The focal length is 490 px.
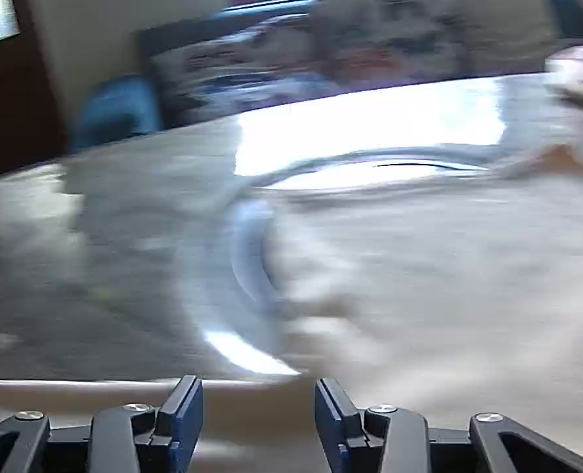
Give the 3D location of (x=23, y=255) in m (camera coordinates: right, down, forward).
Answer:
(-0.225, 0.013, 0.366)

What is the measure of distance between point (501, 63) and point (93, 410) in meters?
2.16

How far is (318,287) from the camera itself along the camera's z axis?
0.27m

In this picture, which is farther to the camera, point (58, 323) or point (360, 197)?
point (360, 197)

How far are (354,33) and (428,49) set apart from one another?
0.32 m

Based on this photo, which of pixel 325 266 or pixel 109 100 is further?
pixel 109 100

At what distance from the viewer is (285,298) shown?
279mm

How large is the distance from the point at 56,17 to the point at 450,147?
5.977 ft

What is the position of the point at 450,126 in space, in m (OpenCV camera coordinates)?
(0.169, -0.117, 0.490)

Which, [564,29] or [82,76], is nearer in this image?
[82,76]

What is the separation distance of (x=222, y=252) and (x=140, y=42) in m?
1.68

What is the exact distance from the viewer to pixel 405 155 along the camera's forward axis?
43.8 centimetres

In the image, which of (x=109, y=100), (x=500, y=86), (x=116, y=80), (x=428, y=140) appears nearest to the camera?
(x=428, y=140)

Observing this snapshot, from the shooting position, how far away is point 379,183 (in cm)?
38.5

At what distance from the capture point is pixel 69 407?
0.22m

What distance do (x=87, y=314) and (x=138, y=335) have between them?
47 mm

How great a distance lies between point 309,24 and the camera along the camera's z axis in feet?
5.84

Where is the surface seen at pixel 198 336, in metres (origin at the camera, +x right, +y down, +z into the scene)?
(-0.051, 0.054, 0.259)

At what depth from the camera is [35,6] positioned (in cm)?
161.4

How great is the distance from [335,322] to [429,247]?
3.73 inches

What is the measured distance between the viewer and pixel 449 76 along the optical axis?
6.233 feet

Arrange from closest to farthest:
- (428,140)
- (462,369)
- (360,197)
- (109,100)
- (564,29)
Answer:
(462,369)
(360,197)
(428,140)
(109,100)
(564,29)

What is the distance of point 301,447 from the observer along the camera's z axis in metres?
0.19
